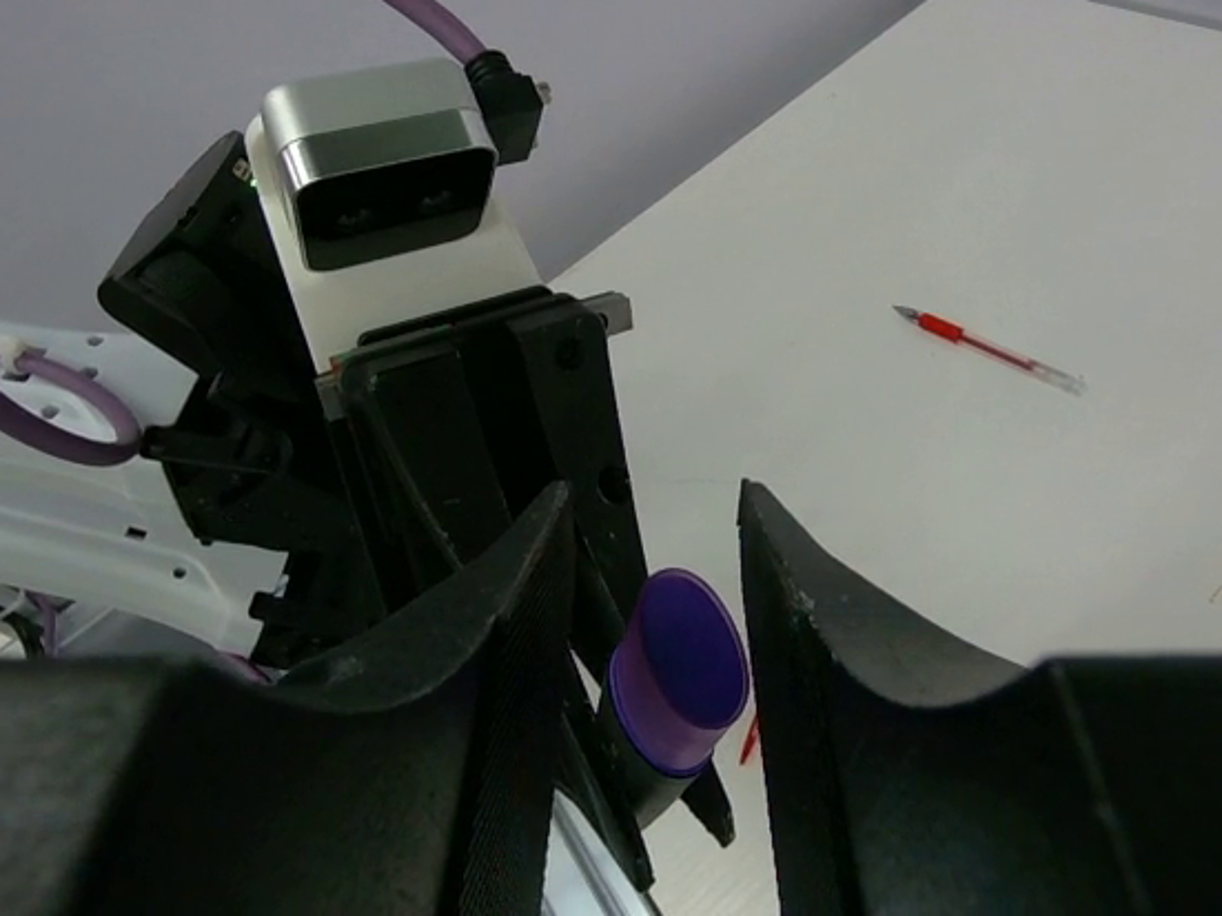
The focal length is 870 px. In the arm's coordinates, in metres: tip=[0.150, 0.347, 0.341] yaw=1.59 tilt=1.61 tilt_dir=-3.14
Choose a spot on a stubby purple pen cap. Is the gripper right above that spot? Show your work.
Stubby purple pen cap: at (684, 677)
Going straight down, the gripper lands at: (908, 913)
Offset right in the image ≈ 0.001 m
Offset up in the image ≈ -0.026 m, after correcting for the viewing angle (in raw pixels, the point is above the landing spot)
Image right, in the arm's axes = (cos(yaw), sin(yaw)) = (cos(1.59), sin(1.59)) = (-0.019, 1.000)
Image up, in the arm's axes = (-sin(yaw), cos(yaw)) = (-1.000, -0.019)
Move = offset right · image right + offset up · image up = 0.001 · (-0.019, 1.000) + (-0.026) · (-1.000, -0.019) = (0.026, 0.001) m
New position = tip + move = (0.150, 0.347) + (0.026, 0.001) = (0.176, 0.348) m
Length of the move = √(0.026² + 0.001²) = 0.026 m
Lined up (within 0.02 m)? 0.026 ≥ 0.02, so no
